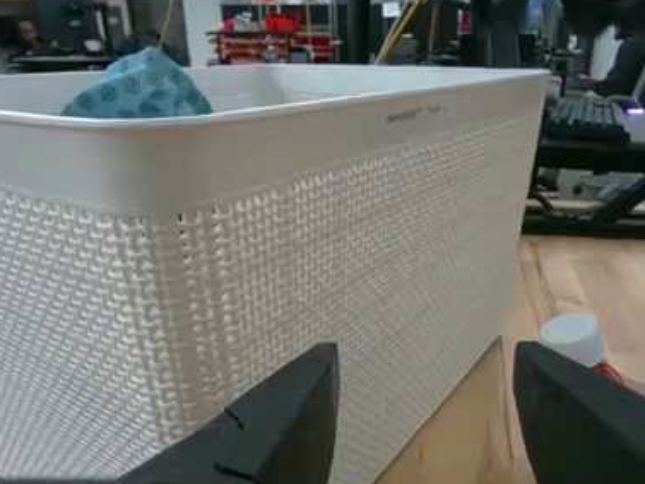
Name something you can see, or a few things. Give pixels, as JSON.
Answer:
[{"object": "cap", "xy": [570, 336]}]

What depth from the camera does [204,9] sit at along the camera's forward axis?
15.438 ft

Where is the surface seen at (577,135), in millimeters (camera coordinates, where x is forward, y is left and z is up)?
(1028, -491, 204)

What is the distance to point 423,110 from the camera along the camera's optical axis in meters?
0.25

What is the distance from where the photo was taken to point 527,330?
1.569 ft

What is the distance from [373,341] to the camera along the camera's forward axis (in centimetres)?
27.5

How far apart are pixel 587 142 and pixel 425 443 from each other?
868mm

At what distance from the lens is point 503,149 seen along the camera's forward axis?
1.156 ft

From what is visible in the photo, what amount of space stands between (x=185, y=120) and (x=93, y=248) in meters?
0.05

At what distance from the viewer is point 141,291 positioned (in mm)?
173

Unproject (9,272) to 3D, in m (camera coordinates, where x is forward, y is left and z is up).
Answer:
(0.217, 0.115, -0.012)

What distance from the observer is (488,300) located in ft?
1.36

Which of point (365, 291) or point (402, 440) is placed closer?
point (365, 291)

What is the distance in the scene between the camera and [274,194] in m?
0.19

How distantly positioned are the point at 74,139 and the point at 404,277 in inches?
6.83

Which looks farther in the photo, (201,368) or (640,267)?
(640,267)

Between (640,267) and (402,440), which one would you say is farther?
(640,267)

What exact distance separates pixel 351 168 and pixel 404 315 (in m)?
0.11
